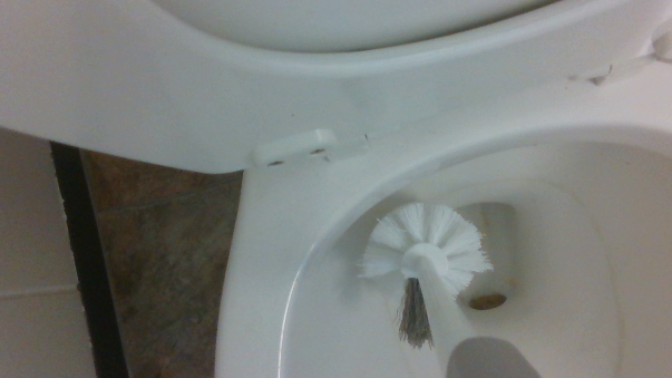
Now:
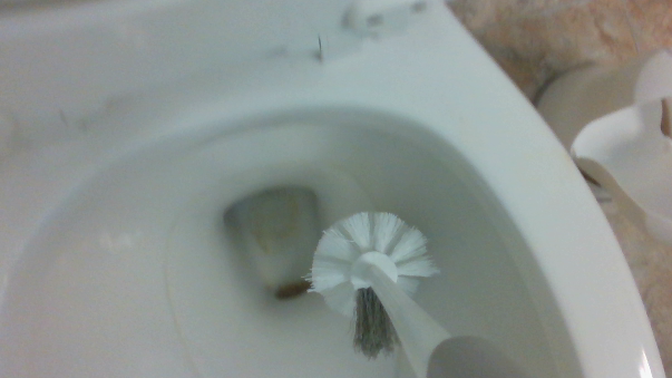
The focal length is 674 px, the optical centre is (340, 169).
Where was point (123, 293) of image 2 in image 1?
[357, 299]
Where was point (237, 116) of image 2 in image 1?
[512, 137]
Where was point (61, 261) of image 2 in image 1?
[329, 267]
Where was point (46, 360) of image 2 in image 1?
[312, 358]
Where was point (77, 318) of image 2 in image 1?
[330, 320]
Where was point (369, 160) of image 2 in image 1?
[598, 179]
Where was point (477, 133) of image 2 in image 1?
out of view
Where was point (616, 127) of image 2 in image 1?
out of view
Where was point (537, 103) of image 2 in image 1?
out of view
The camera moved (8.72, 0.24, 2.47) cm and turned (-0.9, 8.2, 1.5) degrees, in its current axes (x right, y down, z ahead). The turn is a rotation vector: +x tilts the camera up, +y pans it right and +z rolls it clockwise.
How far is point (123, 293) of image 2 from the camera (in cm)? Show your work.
Same point in image 1: (357, 299)
Lens distortion: small
With the camera's turn undone = (357, 299) rotated by (0.9, -8.2, -1.5) degrees = (264, 290)
Shift in x = 264 − 123 = 141 px
Pixels from centre = 264 − 340 = -76 px
Depth = (focal length × move right − pixels from centre × move ahead) / shift = (674 × 8.72 − (-76) × 2.47) / 141 = (5877.28 − (-187.72)) / 141 = 6065 / 141 = 43.0 cm
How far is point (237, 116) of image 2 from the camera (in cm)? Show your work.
Same point in image 1: (512, 137)
Lens distortion: small
With the camera's turn undone = (512, 137) rotated by (0.9, -8.2, -1.5) degrees = (411, 124)
Shift in x = 411 − 237 = 174 px
Pixels from centre = 411 − 340 = 71 px
Depth = (focal length × move right − pixels from centre × move ahead) / shift = (674 × 8.72 − 71 × 2.47) / 174 = (5877.28 − 175.37) / 174 = 5701.91 / 174 = 32.8 cm
